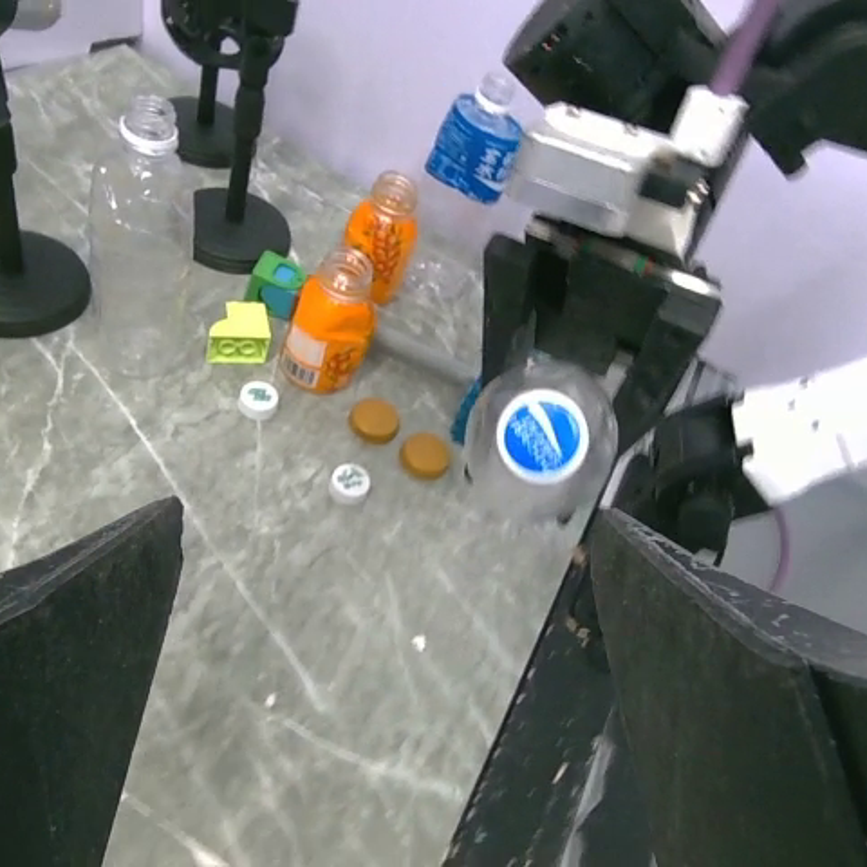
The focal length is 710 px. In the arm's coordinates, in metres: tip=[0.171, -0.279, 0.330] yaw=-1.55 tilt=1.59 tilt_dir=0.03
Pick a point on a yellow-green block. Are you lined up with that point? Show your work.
Yellow-green block: at (242, 335)
Going straight down, the gripper lands at: (216, 832)
Error right in the picture ≈ -0.051 m (measured parallel to the ground, though from here the point appears right of the landing spot)
Error up in the picture ≈ 0.336 m
Picture right, in the arm's axes = (cos(yaw), sin(yaw)) = (cos(-1.55), sin(-1.55)) = (0.021, -1.000)
Picture up, in the arm's axes = (-sin(yaw), cos(yaw)) = (1.000, 0.021)
Move = error right × picture right + error up × picture up = -0.051 × (0.021, -1.000) + 0.336 × (1.000, 0.021) = (0.335, 0.058) m
Target = tip + move = (0.171, -0.279) + (0.335, 0.058) = (0.506, -0.221) m
Distance to move = √(0.335² + 0.058²) = 0.340 m
Lined up (within 0.02 m)? 0.340 ≥ 0.02, so no
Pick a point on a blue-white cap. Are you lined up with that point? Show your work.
Blue-white cap: at (544, 428)
Going straight down, the gripper lands at: (216, 832)
Error right in the picture ≈ 0.057 m
Error up in the picture ≈ 0.065 m
Picture right, in the arm's axes = (cos(yaw), sin(yaw)) = (cos(-1.55), sin(-1.55)) = (0.021, -1.000)
Picture up, in the arm's axes = (-sin(yaw), cos(yaw)) = (1.000, 0.021)
Move = error right × picture right + error up × picture up = 0.057 × (0.021, -1.000) + 0.065 × (1.000, 0.021) = (0.066, -0.056) m
Target = tip + move = (0.171, -0.279) + (0.066, -0.056) = (0.237, -0.335) m
Distance to move = √(0.066² + (-0.056)²) = 0.087 m
Lined up (within 0.02 m)? 0.087 ≥ 0.02, so no
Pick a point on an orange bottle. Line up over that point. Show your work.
Orange bottle: at (331, 329)
Going straight down, the gripper lands at: (216, 832)
Error right in the picture ≈ 0.012 m
Error up in the picture ≈ 0.323 m
Picture right, in the arm's axes = (cos(yaw), sin(yaw)) = (cos(-1.55), sin(-1.55)) = (0.021, -1.000)
Picture up, in the arm's axes = (-sin(yaw), cos(yaw)) = (1.000, 0.021)
Move = error right × picture right + error up × picture up = 0.012 × (0.021, -1.000) + 0.323 × (1.000, 0.021) = (0.323, -0.005) m
Target = tip + move = (0.171, -0.279) + (0.323, -0.005) = (0.494, -0.284) m
Distance to move = √(0.323² + (-0.005)²) = 0.323 m
Lined up before moving (within 0.02 m)? 0.323 ≥ 0.02, so no
